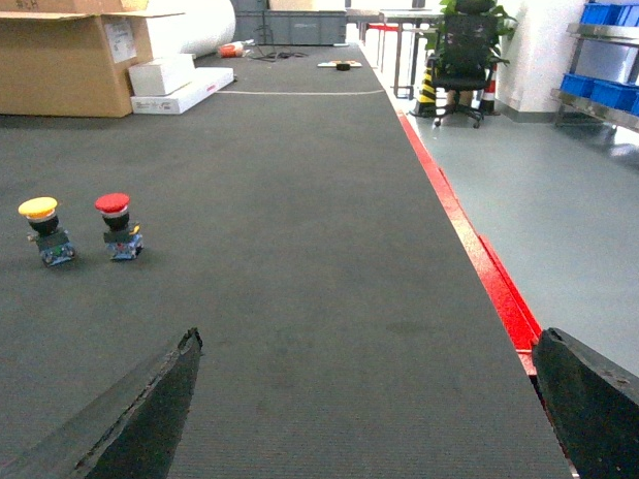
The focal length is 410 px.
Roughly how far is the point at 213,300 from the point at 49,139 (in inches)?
30.82

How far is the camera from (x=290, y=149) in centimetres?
91.6

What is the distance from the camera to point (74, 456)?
2.40 inches

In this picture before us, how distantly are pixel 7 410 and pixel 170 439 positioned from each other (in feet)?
1.13

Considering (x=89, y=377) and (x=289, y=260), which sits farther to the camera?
(x=289, y=260)

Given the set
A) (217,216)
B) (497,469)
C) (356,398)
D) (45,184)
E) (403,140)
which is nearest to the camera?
(497,469)

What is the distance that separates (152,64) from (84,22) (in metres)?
0.18

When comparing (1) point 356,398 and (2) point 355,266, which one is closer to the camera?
(1) point 356,398

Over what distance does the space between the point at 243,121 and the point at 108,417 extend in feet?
3.63

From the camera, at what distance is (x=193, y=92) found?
1251 mm

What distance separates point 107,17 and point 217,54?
1.39 metres

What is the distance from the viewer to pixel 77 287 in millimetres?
472

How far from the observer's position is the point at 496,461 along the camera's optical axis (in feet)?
0.96

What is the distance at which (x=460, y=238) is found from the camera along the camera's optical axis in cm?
57.8

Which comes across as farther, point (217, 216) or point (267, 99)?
point (267, 99)

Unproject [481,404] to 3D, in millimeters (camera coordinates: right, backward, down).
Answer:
(133, -335, 136)

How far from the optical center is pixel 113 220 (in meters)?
0.49

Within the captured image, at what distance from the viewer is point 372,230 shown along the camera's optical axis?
597 mm

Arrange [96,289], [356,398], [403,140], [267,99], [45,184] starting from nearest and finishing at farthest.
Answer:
[356,398] < [96,289] < [45,184] < [403,140] < [267,99]

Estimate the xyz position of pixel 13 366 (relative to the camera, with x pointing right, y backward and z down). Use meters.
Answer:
(-0.274, -0.373, 0.115)

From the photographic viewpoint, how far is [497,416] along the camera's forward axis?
326mm

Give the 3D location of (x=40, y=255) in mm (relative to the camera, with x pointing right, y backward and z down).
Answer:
(-334, -499, 19)

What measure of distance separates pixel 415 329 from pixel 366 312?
0.05 meters
